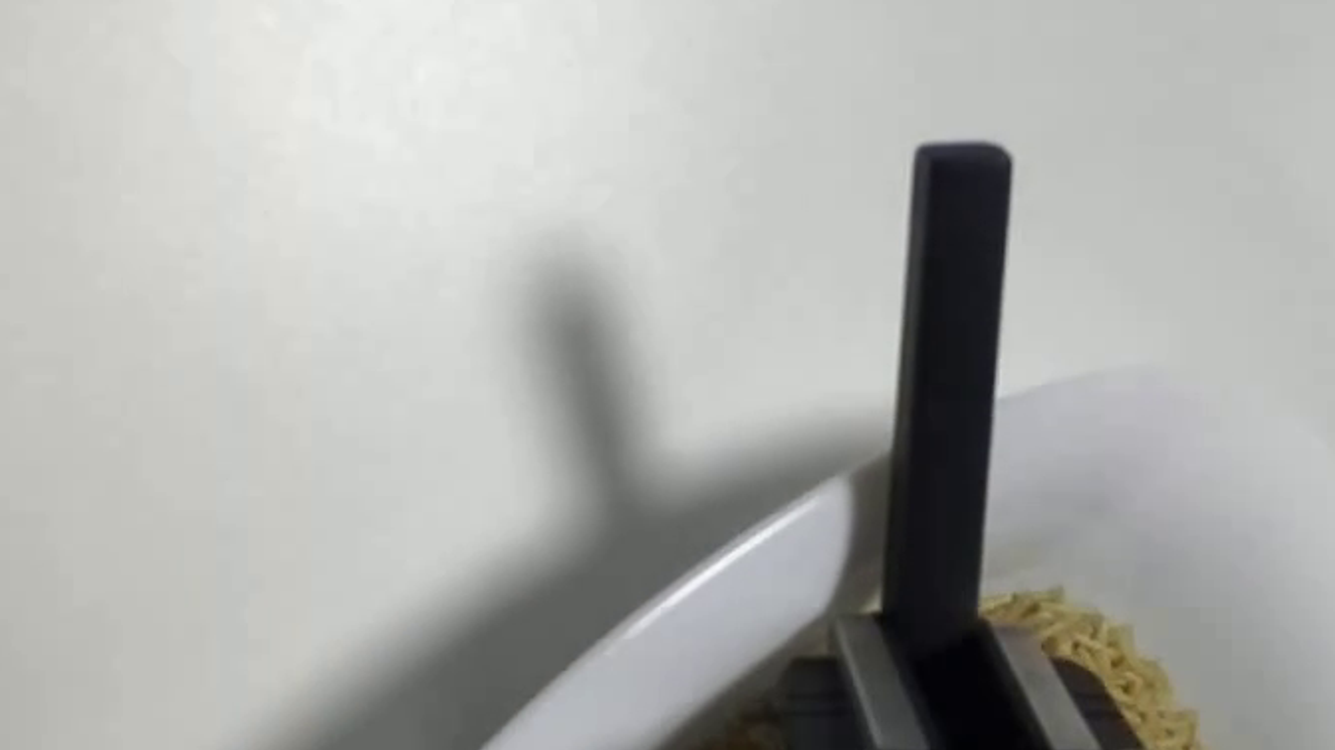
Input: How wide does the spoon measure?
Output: 11 millimeters
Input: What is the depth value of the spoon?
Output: 155 millimeters
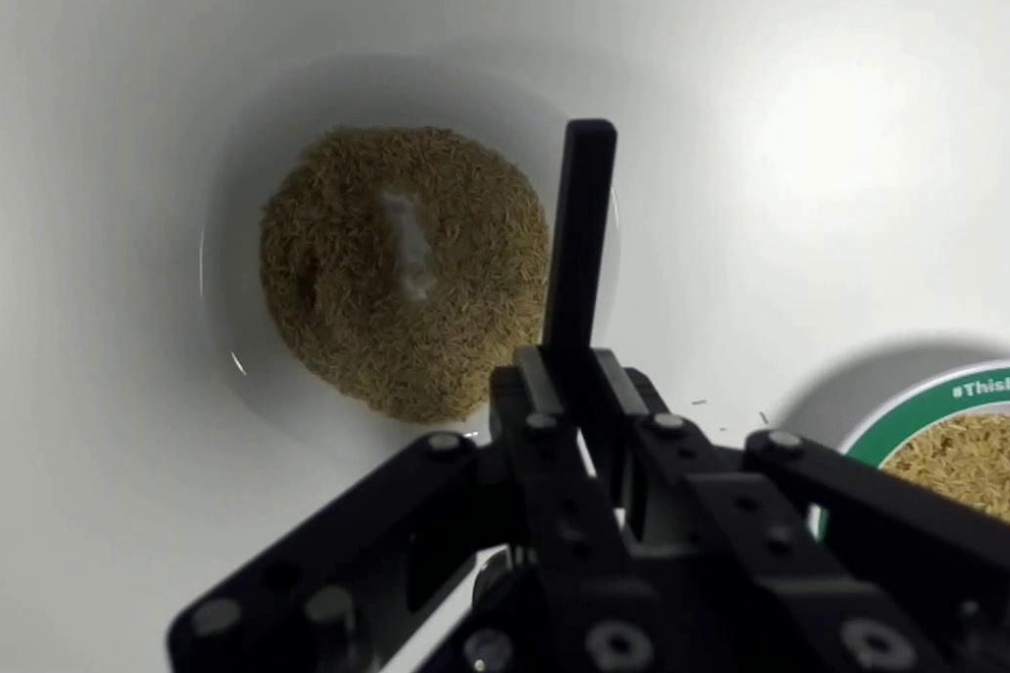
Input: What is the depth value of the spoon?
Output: 160 millimeters
